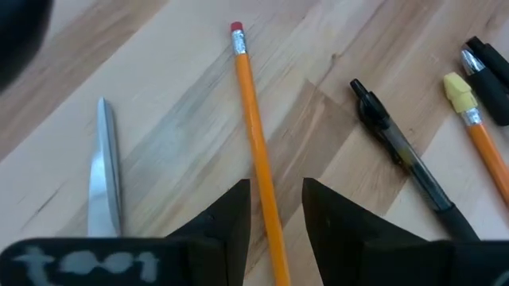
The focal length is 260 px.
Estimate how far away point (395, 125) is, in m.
0.145
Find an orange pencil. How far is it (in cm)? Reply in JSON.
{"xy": [246, 83], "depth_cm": 13.8}
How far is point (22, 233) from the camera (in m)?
0.116
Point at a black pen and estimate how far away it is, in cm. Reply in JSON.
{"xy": [375, 117], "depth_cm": 14.4}
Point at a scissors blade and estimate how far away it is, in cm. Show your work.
Position in the image: (105, 213)
Edges: (91, 167), (118, 167)
Size in the image = 118 − 91 = 27 px
True size ≈ 1.2 cm
Depth = focal length × true size ÷ size in the image = 260 × 1.2 ÷ 27 = 11.6 cm
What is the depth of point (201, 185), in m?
0.131
